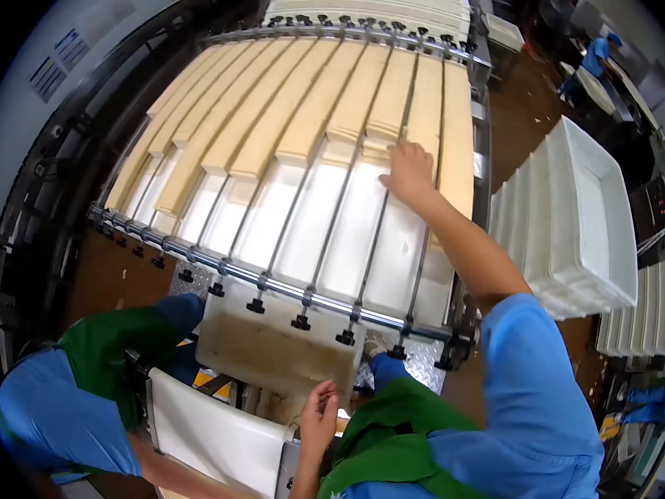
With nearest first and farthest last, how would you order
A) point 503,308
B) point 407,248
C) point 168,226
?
point 503,308
point 407,248
point 168,226

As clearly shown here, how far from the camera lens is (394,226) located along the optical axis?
51.6 centimetres

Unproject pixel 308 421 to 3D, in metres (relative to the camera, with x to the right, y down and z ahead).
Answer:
(-0.043, 0.278, 0.345)

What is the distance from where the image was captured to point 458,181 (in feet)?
1.551

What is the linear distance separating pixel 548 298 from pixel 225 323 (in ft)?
4.272

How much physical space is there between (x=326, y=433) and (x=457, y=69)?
989mm

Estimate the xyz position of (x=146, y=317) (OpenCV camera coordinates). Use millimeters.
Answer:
(-628, 217, 665)

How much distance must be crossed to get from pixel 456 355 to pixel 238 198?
57.9cm

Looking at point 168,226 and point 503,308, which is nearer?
point 503,308

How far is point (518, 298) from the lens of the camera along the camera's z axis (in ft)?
0.807

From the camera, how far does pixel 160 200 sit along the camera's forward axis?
21.71 inches

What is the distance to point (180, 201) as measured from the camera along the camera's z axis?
21.25 inches

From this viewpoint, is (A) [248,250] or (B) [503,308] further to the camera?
(A) [248,250]

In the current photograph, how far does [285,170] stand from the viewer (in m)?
0.564

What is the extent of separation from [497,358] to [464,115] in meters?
0.579

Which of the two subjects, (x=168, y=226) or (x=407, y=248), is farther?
(x=168, y=226)

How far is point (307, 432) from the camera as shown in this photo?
1.104 ft

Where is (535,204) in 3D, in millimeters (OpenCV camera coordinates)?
(740, -176, 707)

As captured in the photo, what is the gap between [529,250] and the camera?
0.675 m

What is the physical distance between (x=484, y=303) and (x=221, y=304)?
3.525 feet

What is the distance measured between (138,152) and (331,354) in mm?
1077

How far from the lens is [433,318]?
449 mm

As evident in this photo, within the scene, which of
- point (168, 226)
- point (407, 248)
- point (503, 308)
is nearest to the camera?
point (503, 308)
